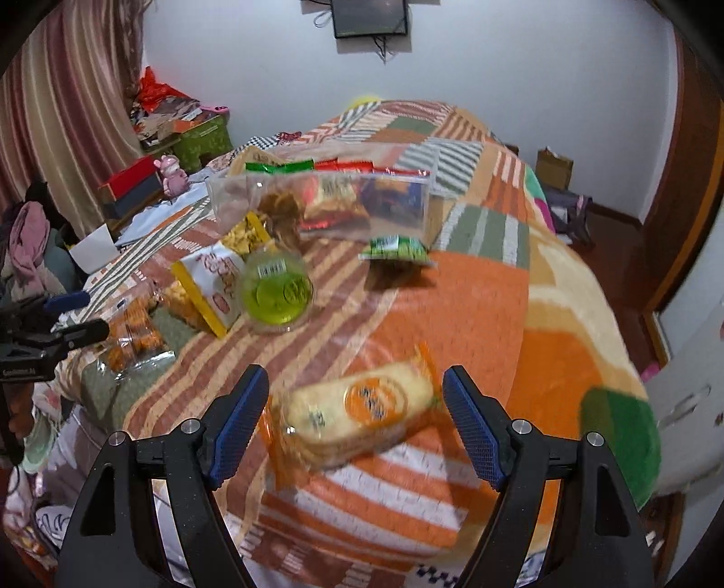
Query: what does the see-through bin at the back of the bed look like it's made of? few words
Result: Clear plastic
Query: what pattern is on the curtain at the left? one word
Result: Stripes
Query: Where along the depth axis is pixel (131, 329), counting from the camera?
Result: approximately 7.3 inches
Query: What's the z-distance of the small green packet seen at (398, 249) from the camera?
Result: approximately 8.0 inches
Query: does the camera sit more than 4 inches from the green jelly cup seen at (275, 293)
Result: yes
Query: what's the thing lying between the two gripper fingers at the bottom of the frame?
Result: It's a wrapped bread roll or similar pastry in a clear packet with an orange label.
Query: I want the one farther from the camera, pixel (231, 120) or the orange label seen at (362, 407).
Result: pixel (231, 120)
